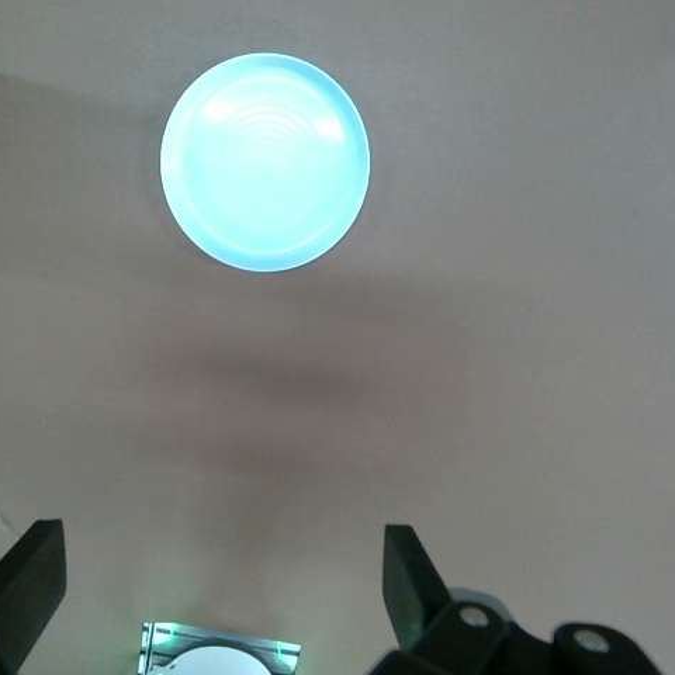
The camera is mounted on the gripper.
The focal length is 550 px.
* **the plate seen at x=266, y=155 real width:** 18.5 centimeters.
